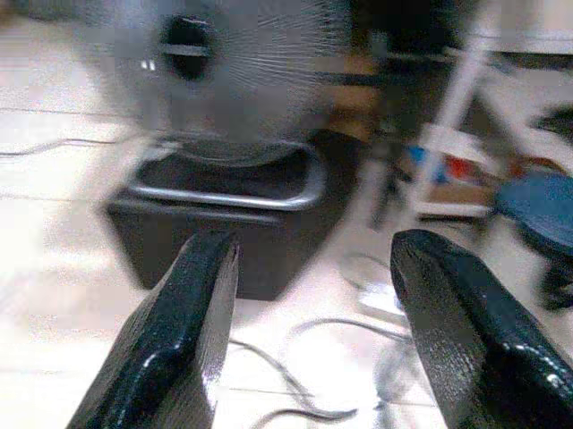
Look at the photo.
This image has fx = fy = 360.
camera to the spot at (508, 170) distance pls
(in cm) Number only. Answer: 101.1
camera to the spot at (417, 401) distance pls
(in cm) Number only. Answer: 72.5
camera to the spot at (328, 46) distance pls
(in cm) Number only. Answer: 50.9
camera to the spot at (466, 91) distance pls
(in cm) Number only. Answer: 76.0
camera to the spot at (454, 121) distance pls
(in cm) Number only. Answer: 79.8
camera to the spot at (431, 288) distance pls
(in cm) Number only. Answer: 7.9
